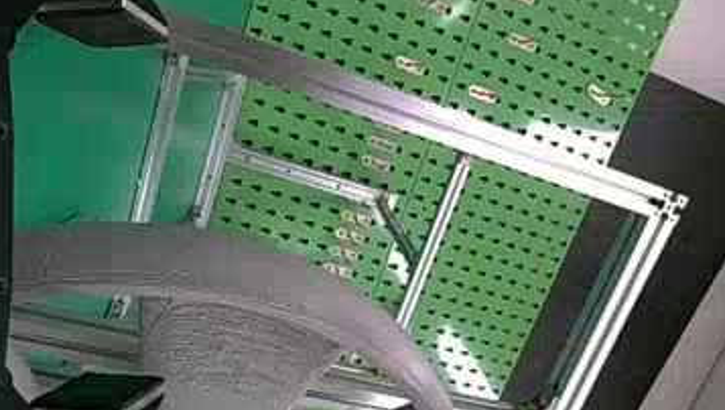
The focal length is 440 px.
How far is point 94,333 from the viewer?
27.3cm

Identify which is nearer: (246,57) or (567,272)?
(246,57)

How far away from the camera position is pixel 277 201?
110.3cm

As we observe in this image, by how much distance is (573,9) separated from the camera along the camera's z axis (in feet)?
3.485

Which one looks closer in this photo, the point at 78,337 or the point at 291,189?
the point at 78,337

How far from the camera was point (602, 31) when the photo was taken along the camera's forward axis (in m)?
1.085

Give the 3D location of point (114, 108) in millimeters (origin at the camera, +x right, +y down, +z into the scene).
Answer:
(-269, -105, 484)

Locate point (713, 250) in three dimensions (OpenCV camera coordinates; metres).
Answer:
(1.137, 0.148, 1.362)

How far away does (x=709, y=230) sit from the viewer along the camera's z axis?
133.9cm

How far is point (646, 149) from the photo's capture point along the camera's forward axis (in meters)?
1.237

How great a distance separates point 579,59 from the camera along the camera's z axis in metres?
1.096

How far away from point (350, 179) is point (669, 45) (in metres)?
1.006

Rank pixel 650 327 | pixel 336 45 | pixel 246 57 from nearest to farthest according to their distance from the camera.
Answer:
pixel 246 57, pixel 336 45, pixel 650 327

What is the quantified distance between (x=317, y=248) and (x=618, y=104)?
0.884 m

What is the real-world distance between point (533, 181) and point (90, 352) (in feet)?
3.620

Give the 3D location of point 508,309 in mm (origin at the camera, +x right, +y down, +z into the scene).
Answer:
(428, 305, 1259)

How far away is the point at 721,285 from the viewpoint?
4.837 ft

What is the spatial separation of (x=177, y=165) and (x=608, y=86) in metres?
1.059

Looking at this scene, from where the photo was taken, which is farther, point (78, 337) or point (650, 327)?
point (650, 327)

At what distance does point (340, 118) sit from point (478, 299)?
2.092ft

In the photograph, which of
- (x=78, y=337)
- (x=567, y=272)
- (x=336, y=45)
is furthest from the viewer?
(x=567, y=272)

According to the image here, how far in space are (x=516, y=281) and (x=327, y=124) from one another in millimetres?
691

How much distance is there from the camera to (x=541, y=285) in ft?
4.109
